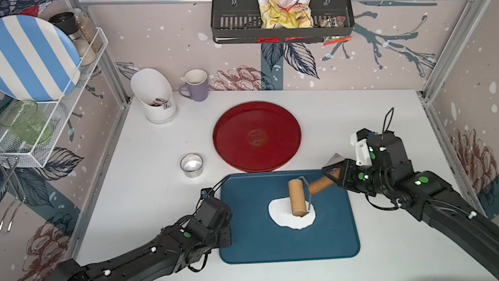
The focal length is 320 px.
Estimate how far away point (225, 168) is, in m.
1.03
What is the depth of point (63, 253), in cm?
90.1
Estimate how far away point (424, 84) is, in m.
1.25
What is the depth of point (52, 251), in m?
0.86
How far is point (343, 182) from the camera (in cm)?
70.9
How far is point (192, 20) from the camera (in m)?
1.04
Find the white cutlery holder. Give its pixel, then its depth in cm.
(153, 89), 111.0 cm
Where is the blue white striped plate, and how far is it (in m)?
(32, 59), 0.745 m
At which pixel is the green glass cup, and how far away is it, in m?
(25, 118), 0.719 m
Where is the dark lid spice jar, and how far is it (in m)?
(70, 23), 0.804 m
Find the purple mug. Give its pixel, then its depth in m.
(194, 85), 1.162 m
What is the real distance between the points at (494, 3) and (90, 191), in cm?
137.4
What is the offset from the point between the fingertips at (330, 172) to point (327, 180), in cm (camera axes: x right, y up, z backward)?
-1.3, -1.7, 2.6
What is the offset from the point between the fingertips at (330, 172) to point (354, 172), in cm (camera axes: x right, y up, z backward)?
3.2, 1.5, 9.9
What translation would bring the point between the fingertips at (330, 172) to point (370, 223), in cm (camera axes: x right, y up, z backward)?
13.1, -15.7, -7.8
